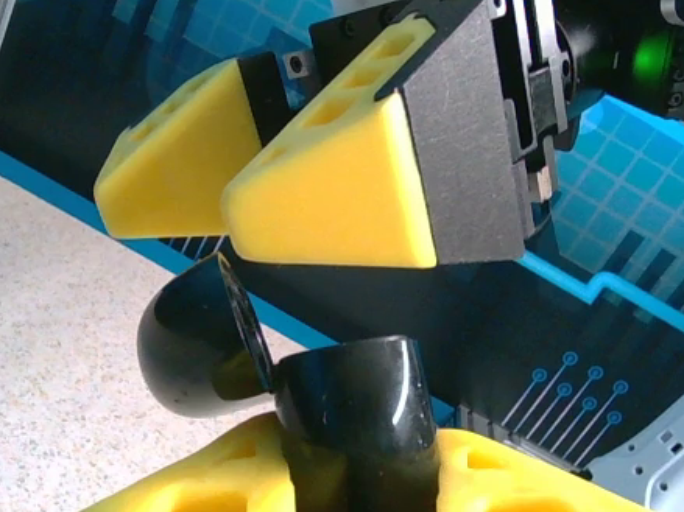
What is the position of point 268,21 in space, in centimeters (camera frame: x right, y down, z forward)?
(-8.1, -26.2, 67.0)

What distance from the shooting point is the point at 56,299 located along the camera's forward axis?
1.866 feet

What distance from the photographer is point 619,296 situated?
0.70 metres

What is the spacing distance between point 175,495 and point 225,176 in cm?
12.6

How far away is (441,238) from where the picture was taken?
11.9cm

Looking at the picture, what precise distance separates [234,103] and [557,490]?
148 mm

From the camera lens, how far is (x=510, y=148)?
13.2 centimetres

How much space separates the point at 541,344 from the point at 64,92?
65.4 centimetres

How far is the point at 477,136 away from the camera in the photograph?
0.404ft

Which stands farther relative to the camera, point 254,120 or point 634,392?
point 634,392

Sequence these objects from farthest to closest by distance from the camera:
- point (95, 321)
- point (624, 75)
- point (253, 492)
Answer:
1. point (95, 321)
2. point (624, 75)
3. point (253, 492)

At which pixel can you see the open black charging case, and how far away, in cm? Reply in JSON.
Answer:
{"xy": [356, 467], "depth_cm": 7.1}

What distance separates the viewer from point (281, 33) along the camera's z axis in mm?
672

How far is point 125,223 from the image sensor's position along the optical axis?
0.16m

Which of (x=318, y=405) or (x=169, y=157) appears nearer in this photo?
(x=318, y=405)

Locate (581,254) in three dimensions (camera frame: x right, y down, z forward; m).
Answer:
(0.277, -0.002, 0.691)

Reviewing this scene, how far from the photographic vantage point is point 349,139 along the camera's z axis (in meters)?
0.11

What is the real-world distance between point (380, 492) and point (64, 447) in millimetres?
431
